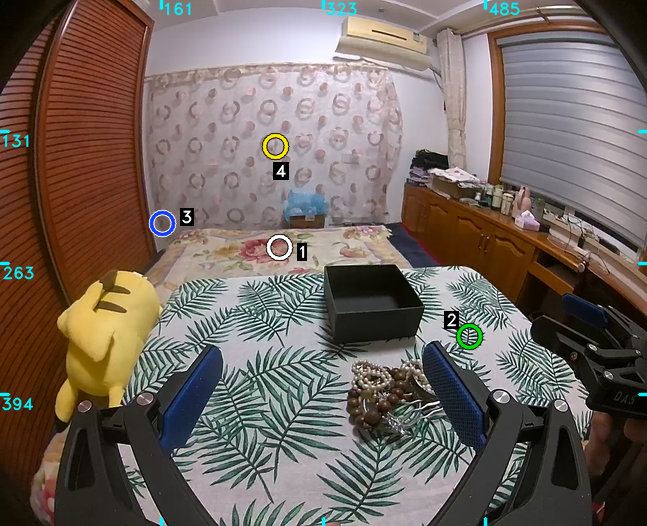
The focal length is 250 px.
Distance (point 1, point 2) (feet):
3.7
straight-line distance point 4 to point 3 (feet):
4.2
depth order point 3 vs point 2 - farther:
point 3
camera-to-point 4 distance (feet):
6.2
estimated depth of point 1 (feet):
4.4
